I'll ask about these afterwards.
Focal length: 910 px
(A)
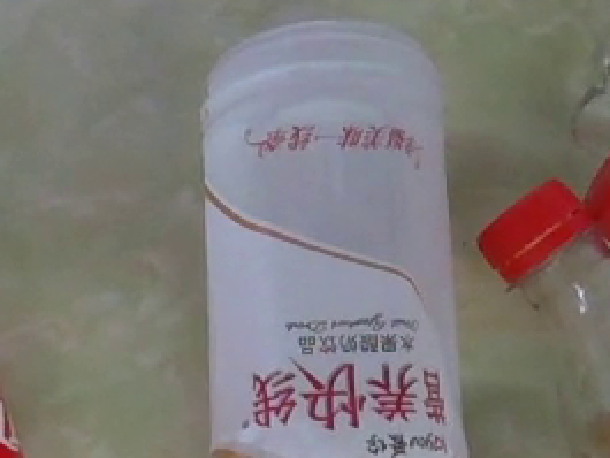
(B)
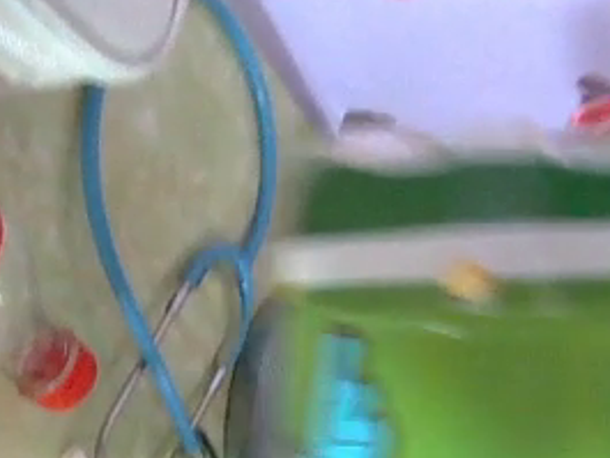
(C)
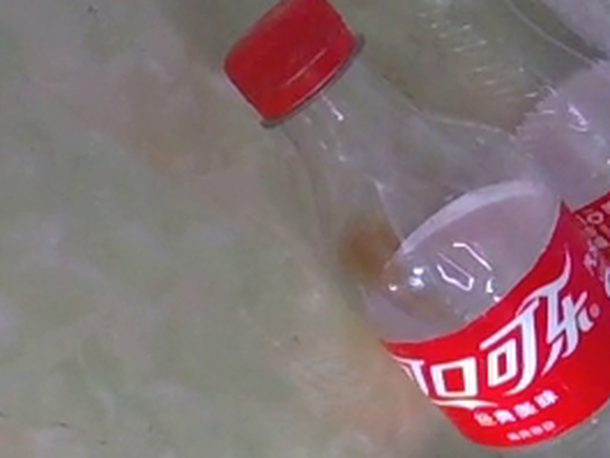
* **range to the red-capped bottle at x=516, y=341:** 9.1 in
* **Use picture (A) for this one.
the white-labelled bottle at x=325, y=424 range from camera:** 8.1 in
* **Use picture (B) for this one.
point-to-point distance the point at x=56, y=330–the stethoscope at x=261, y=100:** 10.5 in
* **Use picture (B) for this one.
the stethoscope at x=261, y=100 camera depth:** 22.5 in
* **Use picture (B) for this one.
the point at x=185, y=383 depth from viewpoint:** 18.8 in
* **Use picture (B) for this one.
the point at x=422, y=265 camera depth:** 4.1 in
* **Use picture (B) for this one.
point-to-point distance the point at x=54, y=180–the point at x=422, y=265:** 12.7 in
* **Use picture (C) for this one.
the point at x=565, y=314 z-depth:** 9.2 in
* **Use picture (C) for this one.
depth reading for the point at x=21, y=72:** 8.7 in
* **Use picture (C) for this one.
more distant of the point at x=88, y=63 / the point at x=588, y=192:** the point at x=588, y=192
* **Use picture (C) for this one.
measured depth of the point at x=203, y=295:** 9.5 in
